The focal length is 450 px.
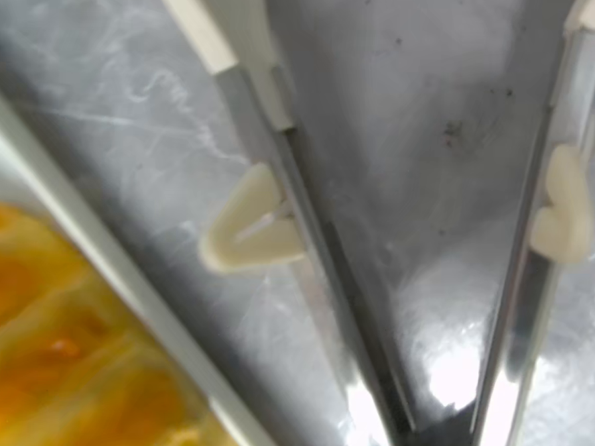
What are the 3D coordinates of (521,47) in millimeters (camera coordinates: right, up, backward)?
(50, 37, -90)

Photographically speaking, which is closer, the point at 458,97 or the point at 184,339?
the point at 458,97

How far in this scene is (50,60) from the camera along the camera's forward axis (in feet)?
0.475

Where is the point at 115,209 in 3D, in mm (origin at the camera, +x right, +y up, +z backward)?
(-49, 4, -150)

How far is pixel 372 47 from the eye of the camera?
105 mm

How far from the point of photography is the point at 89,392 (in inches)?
5.00

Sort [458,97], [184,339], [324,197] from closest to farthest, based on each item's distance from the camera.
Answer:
[458,97] → [324,197] → [184,339]

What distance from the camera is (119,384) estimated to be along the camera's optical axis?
128 millimetres

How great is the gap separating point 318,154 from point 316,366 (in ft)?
0.193

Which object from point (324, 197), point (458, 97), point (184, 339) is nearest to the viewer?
point (458, 97)

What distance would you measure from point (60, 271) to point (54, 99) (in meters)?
0.045

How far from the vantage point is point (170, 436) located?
12.8 cm

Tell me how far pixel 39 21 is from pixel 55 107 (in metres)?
0.021

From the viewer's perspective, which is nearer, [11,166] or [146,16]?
[146,16]

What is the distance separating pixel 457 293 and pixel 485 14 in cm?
6.4

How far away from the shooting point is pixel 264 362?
0.143 metres

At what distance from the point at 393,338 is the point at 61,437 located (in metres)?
0.080

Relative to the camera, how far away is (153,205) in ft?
0.471

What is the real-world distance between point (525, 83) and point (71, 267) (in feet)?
0.422

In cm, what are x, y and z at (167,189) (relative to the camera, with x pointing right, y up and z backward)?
(-3.3, 0.9, -14.0)

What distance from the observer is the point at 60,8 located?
0.456ft

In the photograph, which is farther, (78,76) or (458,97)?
(78,76)

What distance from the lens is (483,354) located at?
112 millimetres
